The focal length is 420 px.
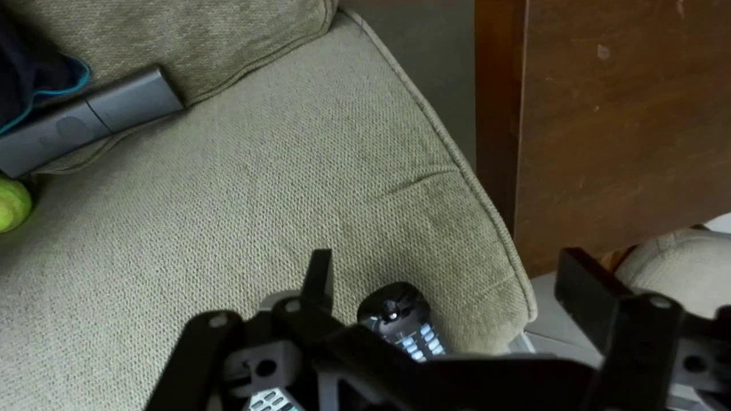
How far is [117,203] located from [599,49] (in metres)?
0.47

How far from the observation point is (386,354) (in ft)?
0.29

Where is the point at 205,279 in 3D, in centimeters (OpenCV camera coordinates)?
(-12.3, 5.4, 31.7)

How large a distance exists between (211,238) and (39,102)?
0.801ft

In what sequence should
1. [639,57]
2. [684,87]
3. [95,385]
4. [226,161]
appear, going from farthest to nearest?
[684,87] > [639,57] > [226,161] > [95,385]

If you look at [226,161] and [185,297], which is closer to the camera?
[185,297]

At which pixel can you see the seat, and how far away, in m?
(188, 40), 0.420 m

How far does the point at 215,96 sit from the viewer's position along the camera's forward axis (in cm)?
45.7

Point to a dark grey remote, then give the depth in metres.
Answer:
[85,120], 0.425 metres

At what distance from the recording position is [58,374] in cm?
31.2

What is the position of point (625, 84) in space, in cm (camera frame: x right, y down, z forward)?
(25.6, -12.4, 41.7)

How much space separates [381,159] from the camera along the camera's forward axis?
338mm

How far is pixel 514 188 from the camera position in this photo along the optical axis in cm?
45.4

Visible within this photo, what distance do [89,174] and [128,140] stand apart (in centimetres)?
5.4

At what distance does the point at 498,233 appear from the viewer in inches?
13.33

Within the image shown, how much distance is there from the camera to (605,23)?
379mm

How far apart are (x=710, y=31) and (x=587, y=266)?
1.393ft

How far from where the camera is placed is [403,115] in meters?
0.36

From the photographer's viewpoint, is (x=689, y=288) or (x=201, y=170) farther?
(x=689, y=288)
